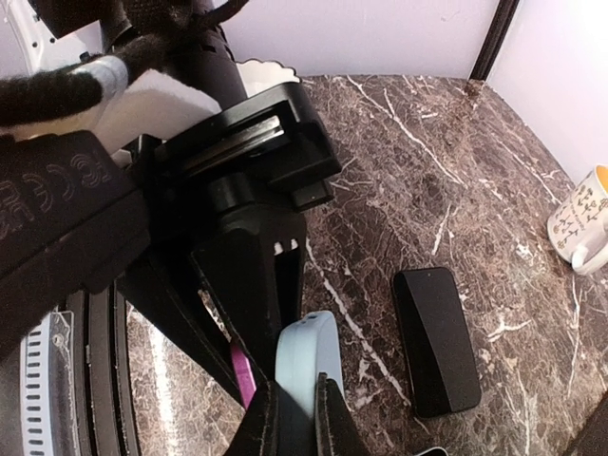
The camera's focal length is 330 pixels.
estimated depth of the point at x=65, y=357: 24 cm
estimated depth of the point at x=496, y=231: 36 cm
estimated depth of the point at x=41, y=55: 21 cm
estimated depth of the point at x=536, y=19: 43 cm
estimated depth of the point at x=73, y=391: 22 cm
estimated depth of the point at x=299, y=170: 10 cm
